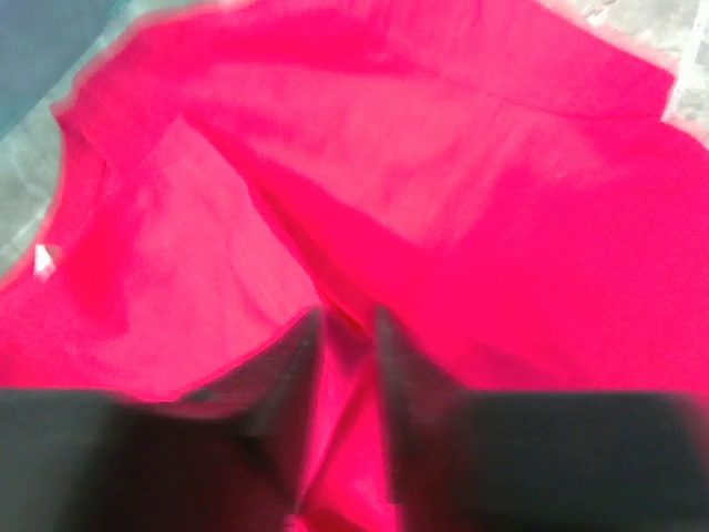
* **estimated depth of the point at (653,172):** 20.3 cm.
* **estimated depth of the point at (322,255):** 22.1 cm.
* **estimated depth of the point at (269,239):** 22.4 cm.
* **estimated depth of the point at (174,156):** 23.5 cm.
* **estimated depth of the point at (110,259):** 23.4 cm.
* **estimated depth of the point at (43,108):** 24.8 cm.
